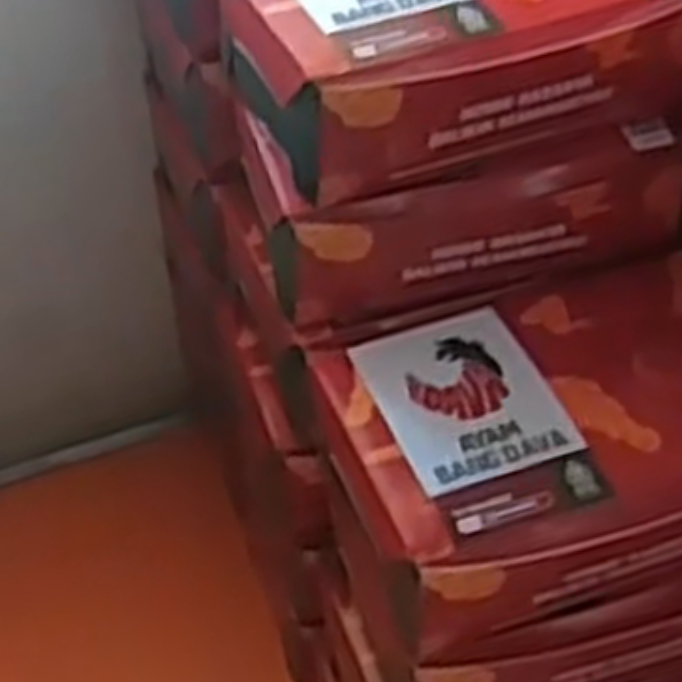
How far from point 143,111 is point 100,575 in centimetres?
26.2

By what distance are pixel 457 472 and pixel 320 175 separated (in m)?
0.124

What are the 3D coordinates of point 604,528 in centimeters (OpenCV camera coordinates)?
(9.6, 6.8, 54.8)

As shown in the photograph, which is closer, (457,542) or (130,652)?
(457,542)

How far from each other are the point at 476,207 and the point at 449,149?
0.036m

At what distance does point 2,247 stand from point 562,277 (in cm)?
32.0

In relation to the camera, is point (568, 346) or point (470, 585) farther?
point (568, 346)

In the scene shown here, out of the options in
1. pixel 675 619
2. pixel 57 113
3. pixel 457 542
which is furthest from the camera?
pixel 57 113

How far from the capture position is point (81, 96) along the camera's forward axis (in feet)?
2.469

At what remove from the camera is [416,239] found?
1.954 feet

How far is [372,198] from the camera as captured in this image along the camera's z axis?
572 mm

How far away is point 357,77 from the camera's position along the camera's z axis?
53.2cm

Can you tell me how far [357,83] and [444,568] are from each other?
177 mm

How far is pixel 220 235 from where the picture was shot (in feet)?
2.319

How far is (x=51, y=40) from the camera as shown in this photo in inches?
28.89

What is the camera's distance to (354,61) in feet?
1.758

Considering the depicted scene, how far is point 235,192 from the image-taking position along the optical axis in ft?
2.203

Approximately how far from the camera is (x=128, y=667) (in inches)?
32.00

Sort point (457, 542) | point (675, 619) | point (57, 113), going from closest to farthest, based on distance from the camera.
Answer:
1. point (457, 542)
2. point (675, 619)
3. point (57, 113)

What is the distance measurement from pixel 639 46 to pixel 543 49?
0.038m

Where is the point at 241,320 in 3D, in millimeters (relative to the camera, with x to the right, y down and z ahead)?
(-49, -10, 718)

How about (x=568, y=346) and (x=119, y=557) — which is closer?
(x=568, y=346)

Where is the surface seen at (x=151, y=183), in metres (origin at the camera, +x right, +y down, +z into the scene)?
(-0.103, -0.085, 0.784)
